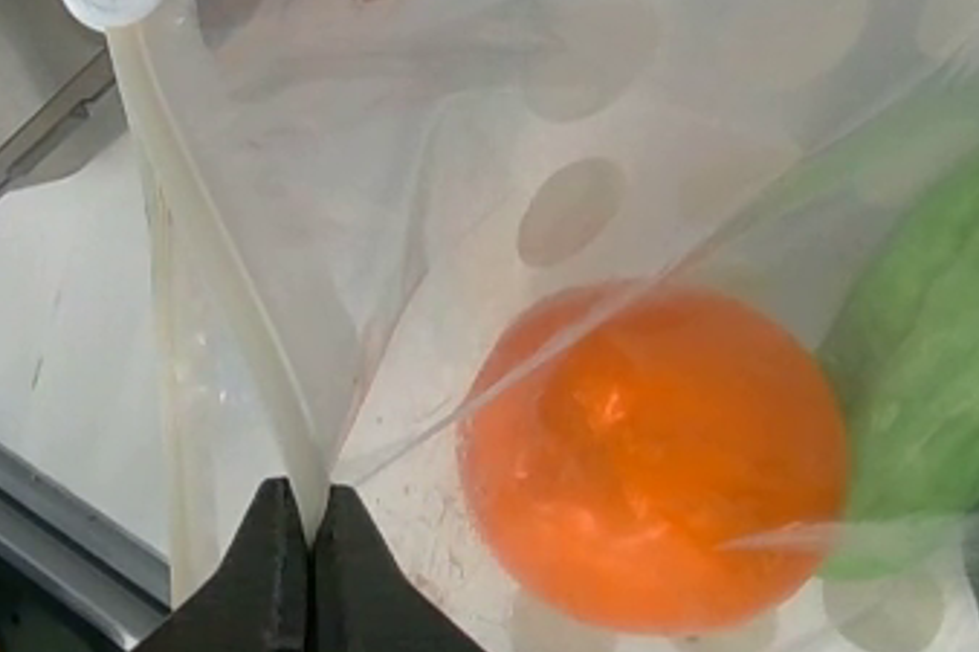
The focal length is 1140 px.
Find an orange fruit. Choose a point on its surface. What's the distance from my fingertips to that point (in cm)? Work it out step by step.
Where the fingertips would meet: at (311, 508), depth: about 14.9 cm
Orange fruit: at (653, 456), depth: about 24.7 cm
Ahead = object depth - fingertip depth = 24.7 - 14.9 = 9.8 cm
Right of the fingertips: about 7.3 cm
Down from the fingertips: about 0.2 cm
Distance = sqrt(ahead^2 + right^2 + down^2) = sqrt(9.8^2 + 7.3^2 + 0.2^2) = 12.2 cm
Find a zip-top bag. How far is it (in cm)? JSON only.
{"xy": [661, 88], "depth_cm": 32.6}
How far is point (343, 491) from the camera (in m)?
0.139
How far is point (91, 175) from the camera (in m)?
0.461
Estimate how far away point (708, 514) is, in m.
0.243
